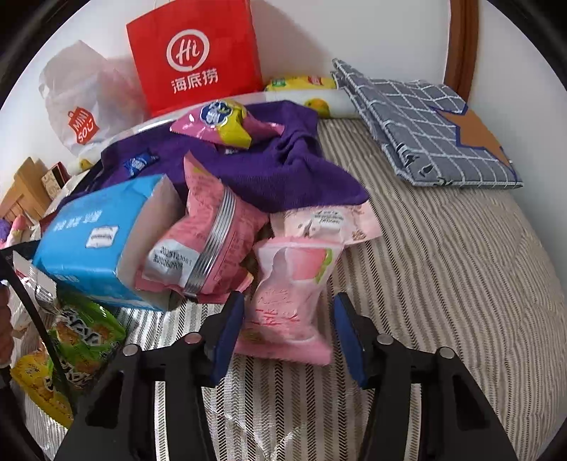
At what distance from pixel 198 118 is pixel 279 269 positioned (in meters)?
0.198

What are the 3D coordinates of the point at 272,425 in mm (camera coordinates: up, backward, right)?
(-94, -82, -8)

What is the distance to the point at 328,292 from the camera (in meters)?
0.130

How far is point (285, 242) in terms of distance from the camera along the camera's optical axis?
122 mm

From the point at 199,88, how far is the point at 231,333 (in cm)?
39.8

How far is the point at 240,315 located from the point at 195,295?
0.035 m

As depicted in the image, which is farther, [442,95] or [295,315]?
[442,95]

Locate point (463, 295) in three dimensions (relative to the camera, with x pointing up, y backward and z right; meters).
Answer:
(-0.038, -0.116, 0.127)

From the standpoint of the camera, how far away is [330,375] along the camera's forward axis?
98 millimetres

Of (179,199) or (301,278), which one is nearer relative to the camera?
(301,278)

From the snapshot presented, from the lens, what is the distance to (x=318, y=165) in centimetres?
16.1

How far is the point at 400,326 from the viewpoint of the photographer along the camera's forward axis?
0.111 metres

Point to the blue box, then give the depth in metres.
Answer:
[99, 241], 0.091 metres

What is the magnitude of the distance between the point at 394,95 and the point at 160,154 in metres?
0.382

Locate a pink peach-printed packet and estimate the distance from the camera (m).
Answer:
(287, 301), 0.108 m

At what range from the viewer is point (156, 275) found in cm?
10.3

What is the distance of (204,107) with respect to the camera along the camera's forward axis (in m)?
0.199

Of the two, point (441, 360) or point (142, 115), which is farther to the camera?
point (142, 115)

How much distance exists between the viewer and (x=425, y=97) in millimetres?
276
